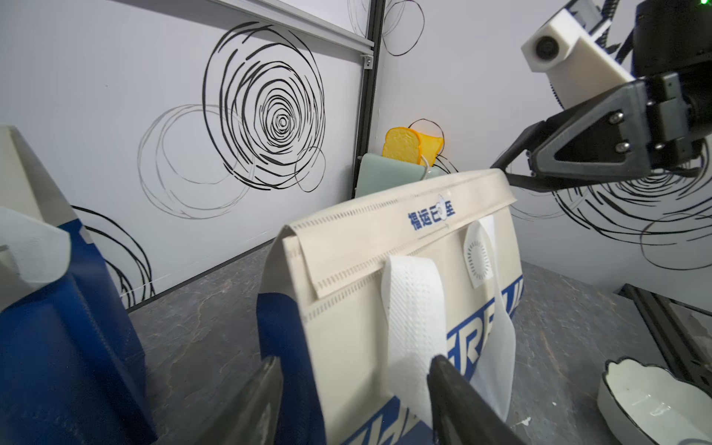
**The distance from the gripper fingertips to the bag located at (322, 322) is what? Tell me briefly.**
About 2.0 centimeters.

